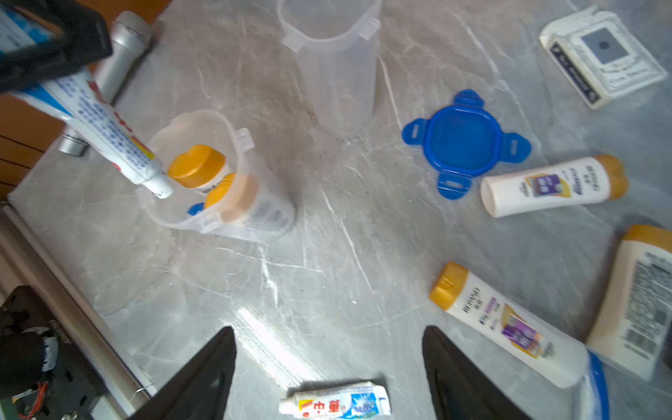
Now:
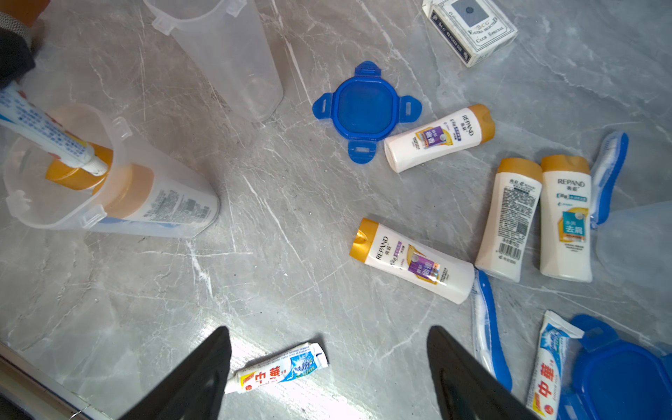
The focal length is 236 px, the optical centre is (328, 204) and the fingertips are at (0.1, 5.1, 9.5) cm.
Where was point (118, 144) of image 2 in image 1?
[240, 155]
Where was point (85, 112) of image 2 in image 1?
[212, 118]
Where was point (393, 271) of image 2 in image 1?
[480, 328]
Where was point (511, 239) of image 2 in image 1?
[644, 327]
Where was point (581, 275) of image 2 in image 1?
out of view
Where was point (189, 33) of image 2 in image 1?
[314, 51]
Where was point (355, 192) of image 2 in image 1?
[440, 229]
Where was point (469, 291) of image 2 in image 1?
[579, 376]
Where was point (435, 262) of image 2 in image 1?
[537, 332]
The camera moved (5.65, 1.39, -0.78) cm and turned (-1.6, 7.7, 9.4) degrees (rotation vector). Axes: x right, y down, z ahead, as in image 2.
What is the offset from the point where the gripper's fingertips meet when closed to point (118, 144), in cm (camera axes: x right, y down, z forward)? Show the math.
In image 1: (240, 155)
Lens distortion: small
With the camera's turn undone = (240, 155) rotated by (1.6, -7.7, -9.4) degrees = (193, 164)
Shift in x = 193 − 118 = 75 px
Pixels from centre = 193 − 328 = -135 px
Depth = (focal length × move right − pixels from centre × move ahead) / shift = (236 × 5.65 − (-135) × (-0.78)) / 75 = (1333.4 − 105.3) / 75 = 1228.1 / 75 = 16.4 cm
Right of the camera ≈ -14.7 cm
Down from the camera ≈ -3.9 cm
Offset = (right, down, depth) − fingertips = (-14.7, -3.9, 16.4) − (0.1, 5.1, 9.5) = (-14.8, -9.0, 6.9) cm
Between the fingers? no
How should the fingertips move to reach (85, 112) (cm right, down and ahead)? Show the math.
In image 1: (212, 118)
Lens distortion: small
With the camera's turn undone = (212, 118) rotated by (1.6, -7.7, -9.4) degrees = (153, 128)
Shift in x = 153 − 85 = 68 px
Pixels from centre = 153 − 328 = -175 px
Depth = (focal length × move right − pixels from centre × move ahead) / shift = (236 × 5.65 − (-175) × (-0.78)) / 68 = (1333.4 − 136.5) / 68 = 1196.9 / 68 = 17.6 cm
Right of the camera ≈ -18.2 cm
Down from the camera ≈ -6.4 cm
Offset = (right, down, depth) − fingertips = (-18.2, -6.4, 17.6) − (0.1, 5.1, 9.5) = (-18.3, -11.5, 8.1) cm
Between the fingers? no
